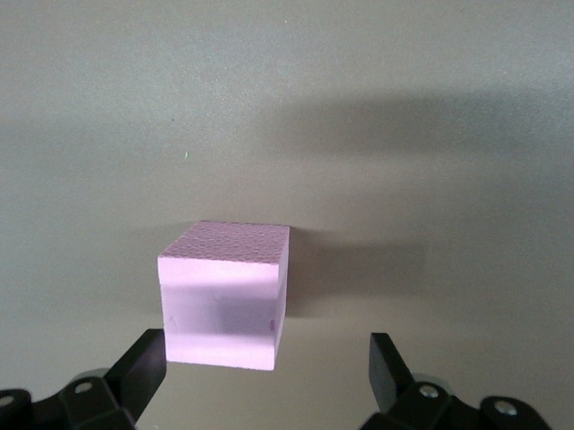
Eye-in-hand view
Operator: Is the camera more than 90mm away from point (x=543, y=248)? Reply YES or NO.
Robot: YES.
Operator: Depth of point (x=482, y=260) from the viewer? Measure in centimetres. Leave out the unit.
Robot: 21.7
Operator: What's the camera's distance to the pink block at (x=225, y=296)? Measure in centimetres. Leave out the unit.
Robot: 17.1
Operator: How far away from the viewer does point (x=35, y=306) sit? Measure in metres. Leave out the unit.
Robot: 0.258
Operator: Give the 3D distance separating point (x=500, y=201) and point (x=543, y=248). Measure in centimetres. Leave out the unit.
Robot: 4.2
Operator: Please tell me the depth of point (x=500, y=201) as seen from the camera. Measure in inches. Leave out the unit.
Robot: 8.1
